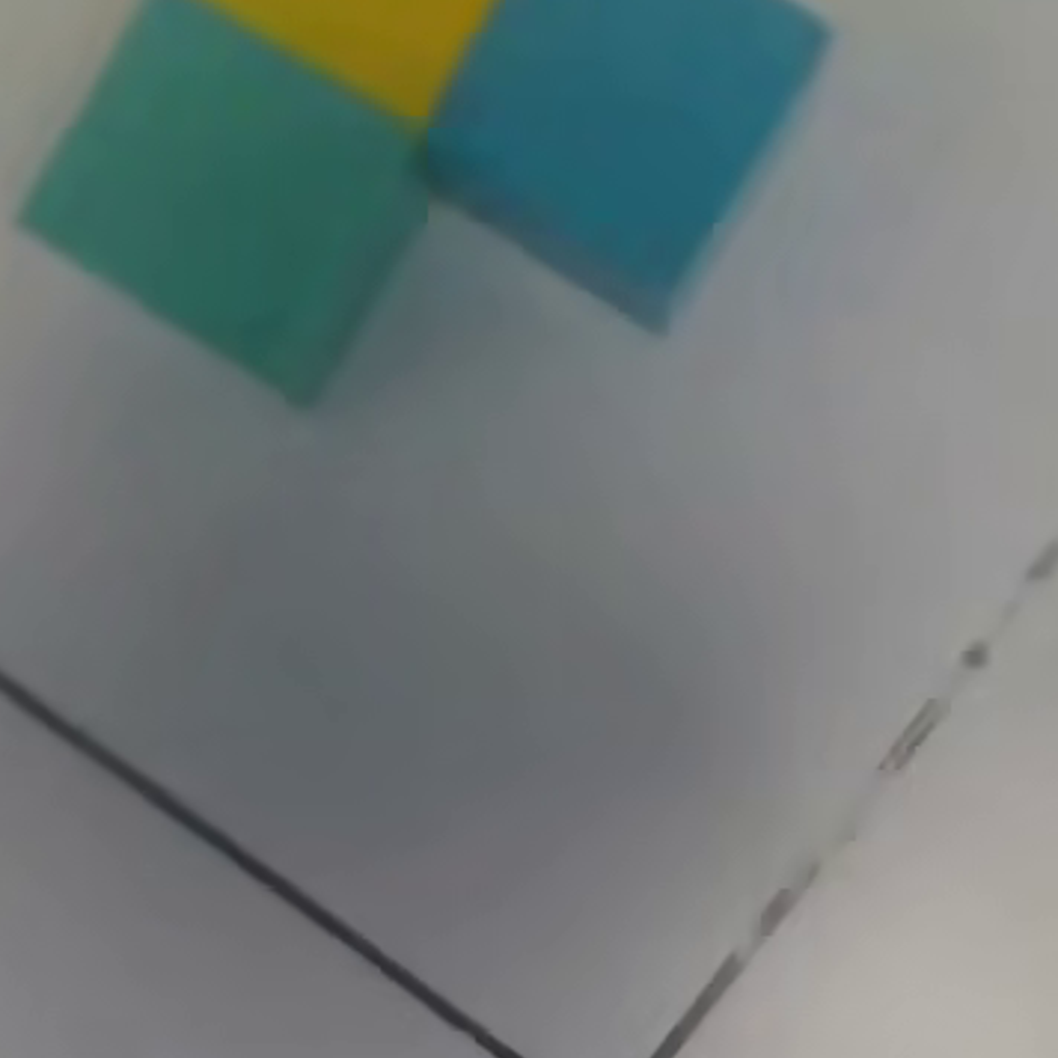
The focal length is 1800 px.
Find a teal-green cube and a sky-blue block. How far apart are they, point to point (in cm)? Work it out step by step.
Teal-green cube: at (227, 182), depth ≈ 23.5 cm
Sky-blue block: at (622, 99), depth ≈ 23.4 cm
Offset in the image plane ≈ 5.2 cm
Depth offset = 23.5 - 23.4 = 0.1 cm
Distance = sqrt(offset in the image plane^2 + depth offset^2) = sqrt(5.2^2 + 0.1^2) = 5.2 cm
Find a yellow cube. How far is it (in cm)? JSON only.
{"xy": [384, 13], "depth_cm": 23.4}
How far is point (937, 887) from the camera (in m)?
0.283
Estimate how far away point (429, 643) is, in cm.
28.2
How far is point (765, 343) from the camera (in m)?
0.280
